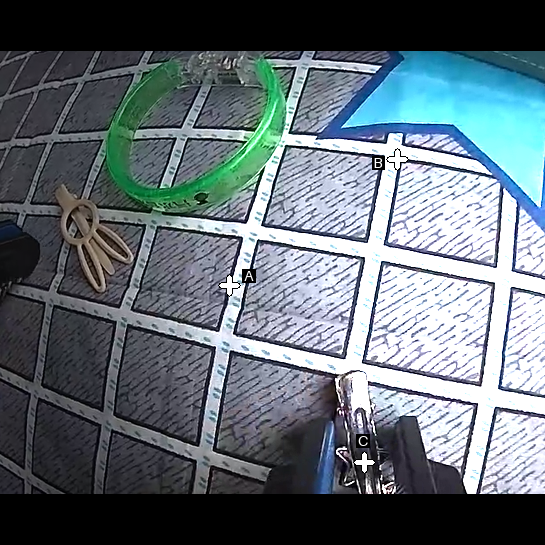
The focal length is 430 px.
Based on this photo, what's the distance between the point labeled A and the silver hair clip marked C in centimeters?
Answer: 7.3
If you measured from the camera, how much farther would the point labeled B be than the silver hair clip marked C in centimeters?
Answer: 3.1
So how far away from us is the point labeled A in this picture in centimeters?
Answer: 14.7
